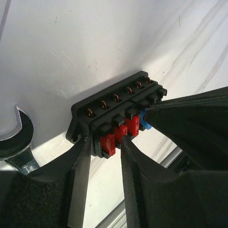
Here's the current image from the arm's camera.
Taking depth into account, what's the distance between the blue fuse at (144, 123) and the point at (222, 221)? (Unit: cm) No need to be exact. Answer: 14
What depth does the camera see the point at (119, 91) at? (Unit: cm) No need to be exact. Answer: 17
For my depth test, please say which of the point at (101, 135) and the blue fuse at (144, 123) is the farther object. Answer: blue fuse at (144, 123)
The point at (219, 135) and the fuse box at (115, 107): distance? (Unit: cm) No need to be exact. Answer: 8
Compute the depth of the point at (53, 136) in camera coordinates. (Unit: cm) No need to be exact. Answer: 15
